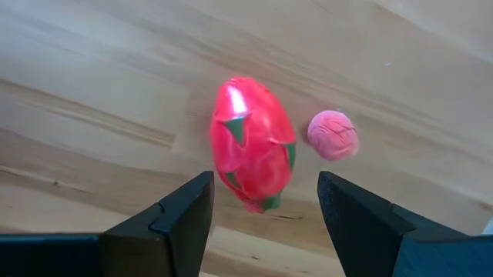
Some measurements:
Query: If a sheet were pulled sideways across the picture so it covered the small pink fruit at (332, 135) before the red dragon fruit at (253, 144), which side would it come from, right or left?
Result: right
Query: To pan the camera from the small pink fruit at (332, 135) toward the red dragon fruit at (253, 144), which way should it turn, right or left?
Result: left
